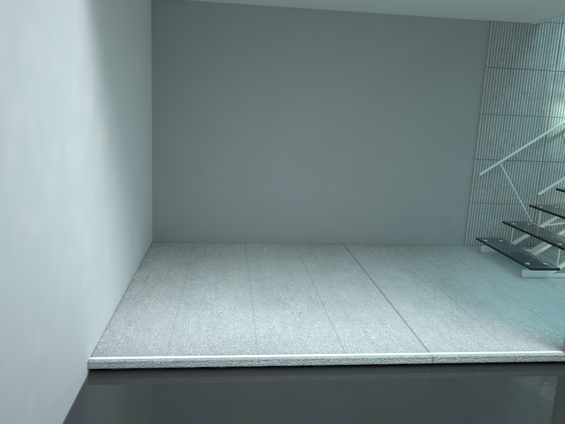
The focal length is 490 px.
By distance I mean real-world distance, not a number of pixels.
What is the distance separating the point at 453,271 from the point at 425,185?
2.99ft

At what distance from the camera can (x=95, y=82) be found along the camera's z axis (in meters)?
2.32

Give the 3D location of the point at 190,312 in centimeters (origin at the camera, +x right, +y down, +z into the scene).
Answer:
(-54, 69, 287)

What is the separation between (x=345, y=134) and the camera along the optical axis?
4253 mm

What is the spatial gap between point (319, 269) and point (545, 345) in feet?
5.18

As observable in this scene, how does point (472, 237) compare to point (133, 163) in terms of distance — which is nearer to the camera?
point (133, 163)

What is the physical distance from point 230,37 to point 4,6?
2.76m

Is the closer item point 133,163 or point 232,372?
point 232,372

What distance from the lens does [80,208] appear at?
2.13 metres

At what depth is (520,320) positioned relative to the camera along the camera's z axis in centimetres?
297

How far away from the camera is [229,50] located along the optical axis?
4.02 m

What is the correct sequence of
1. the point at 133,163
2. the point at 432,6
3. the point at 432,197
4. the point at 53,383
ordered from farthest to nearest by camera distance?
the point at 432,197, the point at 432,6, the point at 133,163, the point at 53,383

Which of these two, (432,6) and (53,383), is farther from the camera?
(432,6)

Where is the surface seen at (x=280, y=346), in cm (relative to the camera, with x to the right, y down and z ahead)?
(-1, 78, 252)

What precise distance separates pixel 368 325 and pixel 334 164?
1801 mm

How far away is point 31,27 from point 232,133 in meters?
2.62

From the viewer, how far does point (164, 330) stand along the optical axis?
263 centimetres

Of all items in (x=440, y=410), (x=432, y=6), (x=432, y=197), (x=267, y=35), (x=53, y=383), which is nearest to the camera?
(x=53, y=383)

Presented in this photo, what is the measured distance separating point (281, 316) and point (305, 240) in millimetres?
1571

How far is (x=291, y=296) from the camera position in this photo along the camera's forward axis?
318cm

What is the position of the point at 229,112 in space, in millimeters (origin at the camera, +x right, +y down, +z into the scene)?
(-443, -695, 4113)

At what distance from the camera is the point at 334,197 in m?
4.35

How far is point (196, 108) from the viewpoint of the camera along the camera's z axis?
408cm
